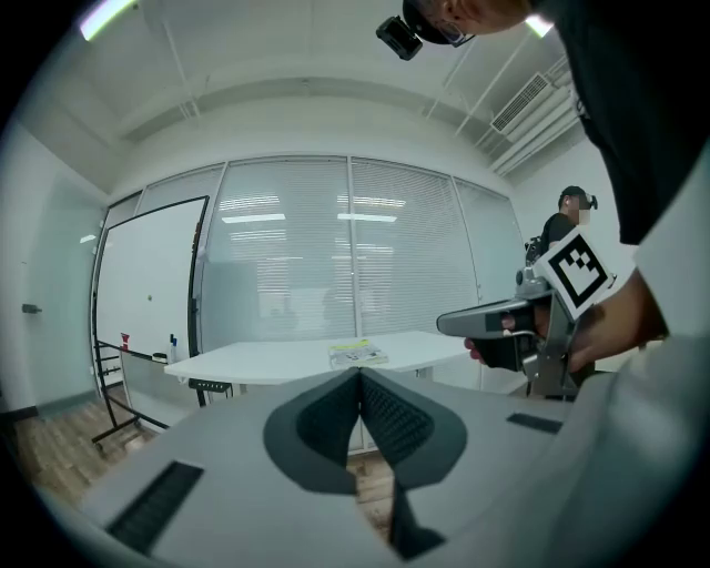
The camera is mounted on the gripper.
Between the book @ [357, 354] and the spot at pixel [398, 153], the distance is 5.8 feet.
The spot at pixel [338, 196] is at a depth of 3.9 feet.
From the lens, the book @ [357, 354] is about 1.9 feet away.
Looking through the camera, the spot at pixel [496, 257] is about 4.7 feet away.
